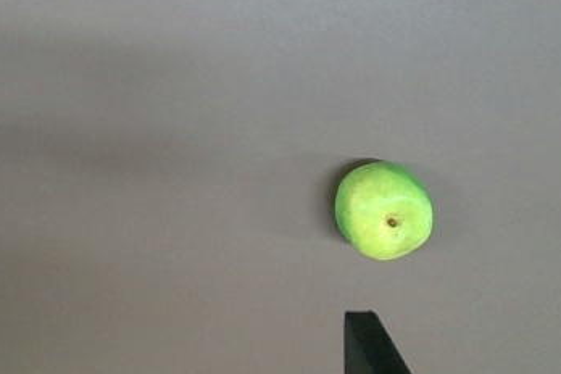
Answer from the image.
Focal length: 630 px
In which lateral direction, left or right, does the apple sit relative to the gripper?
A. left
B. right
B
Forward gap along the gripper's axis between gripper tips and the apple?
A. 34.0 centimeters
B. 17.2 centimeters
A
